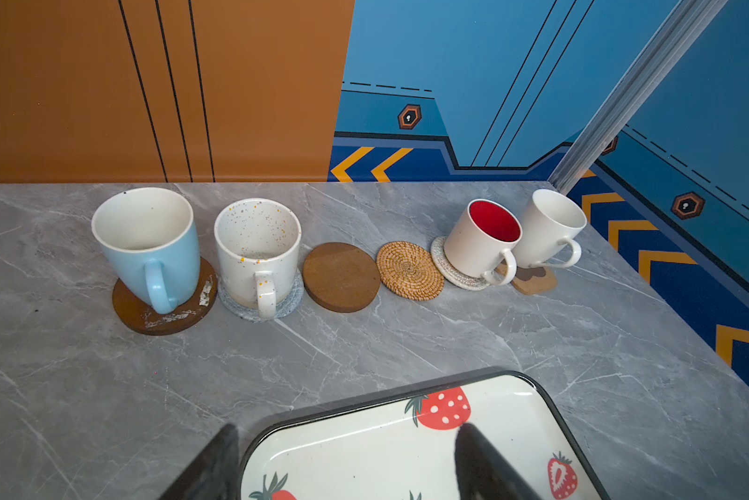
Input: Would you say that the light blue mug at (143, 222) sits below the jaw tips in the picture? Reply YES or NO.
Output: NO
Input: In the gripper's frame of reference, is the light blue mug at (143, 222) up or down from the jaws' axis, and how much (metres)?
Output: Down 0.023 metres
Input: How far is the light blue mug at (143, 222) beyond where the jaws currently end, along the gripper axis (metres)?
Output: 0.249 metres
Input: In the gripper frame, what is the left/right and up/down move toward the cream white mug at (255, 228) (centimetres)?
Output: Left 10.8 centimetres, down 4.7 centimetres
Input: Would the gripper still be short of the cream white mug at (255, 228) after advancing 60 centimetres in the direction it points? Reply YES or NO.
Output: NO
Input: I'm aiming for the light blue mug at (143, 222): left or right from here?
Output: Left
